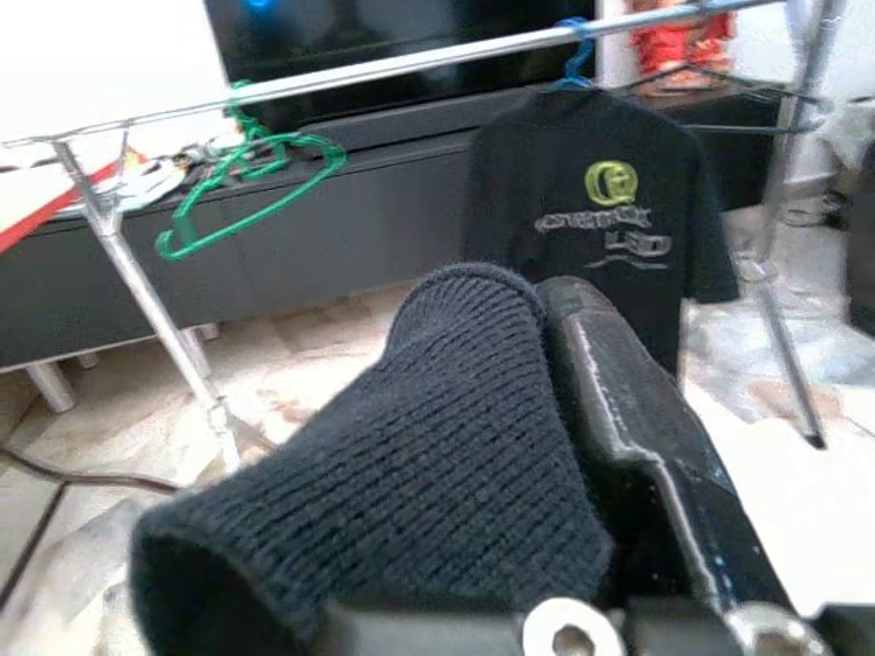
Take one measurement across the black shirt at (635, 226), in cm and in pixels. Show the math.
Real size ≈ 43.7 cm
Edges: (475, 138), (736, 282)
Apparent size = √((736 - 475)² + (282 - 138)²) = 298 px
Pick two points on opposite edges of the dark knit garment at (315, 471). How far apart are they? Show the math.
Real size ≈ 4.8 cm
Edges: (181, 497), (561, 425)
Apparent size = √((561 - 181)² + (497 - 425)²) = 387 px
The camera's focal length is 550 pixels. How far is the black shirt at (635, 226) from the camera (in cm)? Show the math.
Depth = focal length · real size / apparent size = 550 · 43.7 / 298 = 80.7 cm
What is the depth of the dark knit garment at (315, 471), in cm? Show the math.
Depth = focal length · real size / apparent size = 550 · 4.8 / 387 = 6.8 cm
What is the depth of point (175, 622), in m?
0.071
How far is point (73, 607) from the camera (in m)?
1.090
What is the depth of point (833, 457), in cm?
121.2
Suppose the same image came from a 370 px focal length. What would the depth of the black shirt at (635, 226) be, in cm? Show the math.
Depth = focal length · real size / apparent size = 370 · 43.7 / 298 = 54.3 cm
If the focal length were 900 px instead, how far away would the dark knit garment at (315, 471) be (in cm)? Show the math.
Depth = focal length · real size / apparent size = 900 · 4.8 / 387 = 11.2 cm
